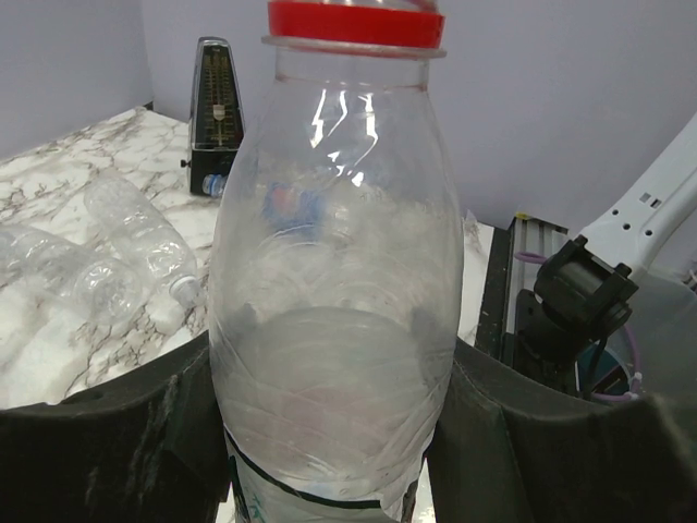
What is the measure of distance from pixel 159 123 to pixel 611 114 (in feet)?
2.460

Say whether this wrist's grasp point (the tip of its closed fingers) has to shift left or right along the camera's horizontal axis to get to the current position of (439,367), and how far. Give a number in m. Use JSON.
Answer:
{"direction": "right", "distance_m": 0.025}

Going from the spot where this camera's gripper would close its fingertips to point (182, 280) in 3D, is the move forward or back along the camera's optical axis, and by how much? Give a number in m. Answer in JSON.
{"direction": "forward", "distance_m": 0.294}

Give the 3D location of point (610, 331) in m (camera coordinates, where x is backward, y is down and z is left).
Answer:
(-0.416, 0.064, -0.255)

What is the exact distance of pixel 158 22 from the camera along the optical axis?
76.4cm

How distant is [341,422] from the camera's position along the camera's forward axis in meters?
0.080

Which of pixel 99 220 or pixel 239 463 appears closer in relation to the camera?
pixel 239 463

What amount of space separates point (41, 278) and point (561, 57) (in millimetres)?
708

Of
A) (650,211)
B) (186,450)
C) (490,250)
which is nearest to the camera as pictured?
(186,450)

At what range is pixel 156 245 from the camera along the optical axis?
17.97 inches

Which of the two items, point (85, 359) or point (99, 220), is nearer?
point (85, 359)

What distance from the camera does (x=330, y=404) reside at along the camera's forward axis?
79 mm

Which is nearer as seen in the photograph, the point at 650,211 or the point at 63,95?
the point at 650,211

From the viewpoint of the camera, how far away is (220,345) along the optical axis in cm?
8.9

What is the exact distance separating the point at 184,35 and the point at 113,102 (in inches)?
7.02

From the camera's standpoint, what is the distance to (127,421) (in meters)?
0.062

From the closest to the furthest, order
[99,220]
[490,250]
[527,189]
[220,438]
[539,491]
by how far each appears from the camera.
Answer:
[539,491] → [220,438] → [99,220] → [490,250] → [527,189]

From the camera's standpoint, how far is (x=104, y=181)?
50.8 centimetres

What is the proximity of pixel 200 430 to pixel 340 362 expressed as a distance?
0.039 meters

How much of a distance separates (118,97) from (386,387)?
2.919 ft

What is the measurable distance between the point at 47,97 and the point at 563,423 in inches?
32.67

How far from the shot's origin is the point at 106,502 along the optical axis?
6.1 cm

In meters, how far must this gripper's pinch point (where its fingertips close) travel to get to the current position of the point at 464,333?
0.400

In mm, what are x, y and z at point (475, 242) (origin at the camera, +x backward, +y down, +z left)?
(-672, -38, -195)

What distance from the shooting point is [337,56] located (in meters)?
0.068

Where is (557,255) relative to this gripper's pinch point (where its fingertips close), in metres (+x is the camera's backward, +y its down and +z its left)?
(-0.289, -0.030, -0.218)

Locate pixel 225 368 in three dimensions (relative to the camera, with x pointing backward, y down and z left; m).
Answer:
(-0.088, 0.021, 0.026)
